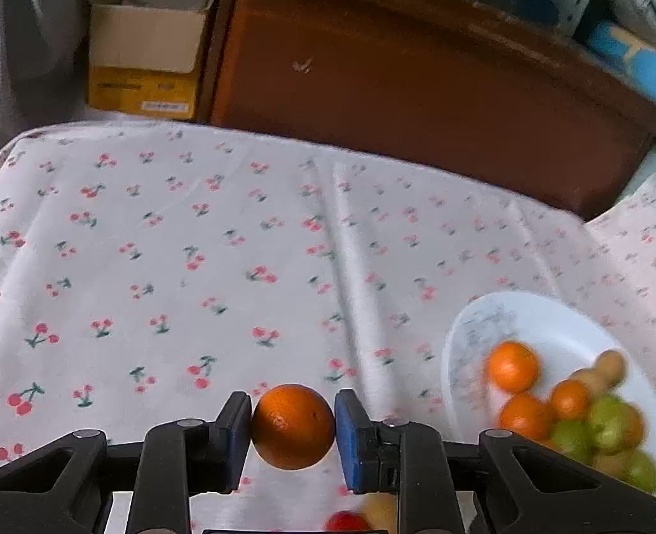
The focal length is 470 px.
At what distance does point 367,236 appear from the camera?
1.082ft

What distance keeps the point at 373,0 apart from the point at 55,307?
11.35 inches

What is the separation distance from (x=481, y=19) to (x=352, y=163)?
0.527 feet

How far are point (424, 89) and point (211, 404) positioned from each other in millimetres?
298

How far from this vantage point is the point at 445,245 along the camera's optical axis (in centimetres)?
35.4

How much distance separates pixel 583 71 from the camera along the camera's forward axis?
0.344 m

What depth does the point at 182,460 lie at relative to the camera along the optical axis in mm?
82

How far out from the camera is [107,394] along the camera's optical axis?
19.1 cm

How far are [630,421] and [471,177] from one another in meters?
0.280

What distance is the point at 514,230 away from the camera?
16.00 inches

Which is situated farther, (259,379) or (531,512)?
(259,379)

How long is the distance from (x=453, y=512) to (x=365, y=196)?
0.312 m

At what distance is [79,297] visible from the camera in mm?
221

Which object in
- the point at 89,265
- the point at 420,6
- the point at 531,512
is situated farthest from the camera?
the point at 420,6

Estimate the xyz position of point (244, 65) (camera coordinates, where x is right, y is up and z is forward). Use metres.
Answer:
(-0.064, 0.159, 0.345)

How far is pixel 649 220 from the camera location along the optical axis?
415 millimetres

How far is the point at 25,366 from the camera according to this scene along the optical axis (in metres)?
0.183

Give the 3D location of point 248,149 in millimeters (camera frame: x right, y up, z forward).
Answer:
(-61, 92, 359)

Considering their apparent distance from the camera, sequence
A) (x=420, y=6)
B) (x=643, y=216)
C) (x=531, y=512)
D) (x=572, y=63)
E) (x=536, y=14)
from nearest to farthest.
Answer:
1. (x=531, y=512)
2. (x=420, y=6)
3. (x=572, y=63)
4. (x=643, y=216)
5. (x=536, y=14)

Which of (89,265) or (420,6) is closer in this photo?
(89,265)

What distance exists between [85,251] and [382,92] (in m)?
0.260

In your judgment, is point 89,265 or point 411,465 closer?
point 411,465

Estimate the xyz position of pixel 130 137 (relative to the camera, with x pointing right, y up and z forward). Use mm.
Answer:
(-148, 100, 328)
